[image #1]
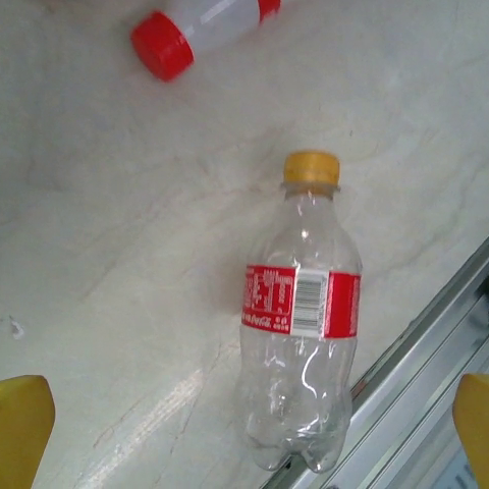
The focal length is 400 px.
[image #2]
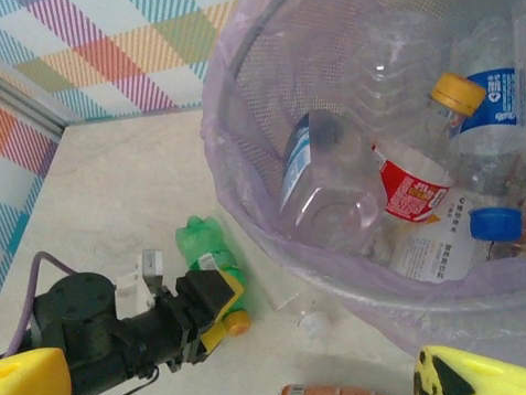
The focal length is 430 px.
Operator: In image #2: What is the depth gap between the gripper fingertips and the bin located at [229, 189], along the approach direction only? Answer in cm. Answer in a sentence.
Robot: That'd be 16.6cm.
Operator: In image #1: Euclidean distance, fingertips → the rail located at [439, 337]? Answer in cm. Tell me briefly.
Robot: My estimate: 24.2cm.
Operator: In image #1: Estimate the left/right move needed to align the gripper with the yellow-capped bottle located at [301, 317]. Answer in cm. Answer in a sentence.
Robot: My estimate is 2.3cm to the right.
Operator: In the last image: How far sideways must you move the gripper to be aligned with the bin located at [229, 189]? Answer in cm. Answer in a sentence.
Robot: That's 0.4cm to the left.
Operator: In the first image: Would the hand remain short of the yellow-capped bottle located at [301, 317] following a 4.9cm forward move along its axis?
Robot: Yep.
